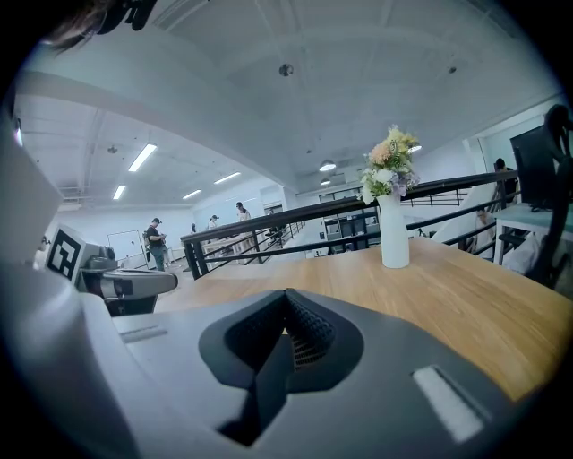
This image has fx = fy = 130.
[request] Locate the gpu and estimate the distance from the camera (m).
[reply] Not in this picture
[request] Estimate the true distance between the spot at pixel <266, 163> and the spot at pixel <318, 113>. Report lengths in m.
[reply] 1.85
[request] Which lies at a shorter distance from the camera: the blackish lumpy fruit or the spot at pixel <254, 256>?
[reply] No blackish lumpy fruit visible
